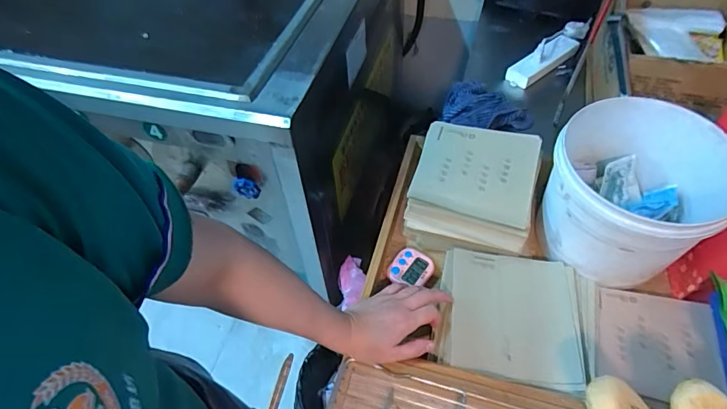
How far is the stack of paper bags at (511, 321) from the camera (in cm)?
60.8
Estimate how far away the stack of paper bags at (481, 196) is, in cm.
70.3
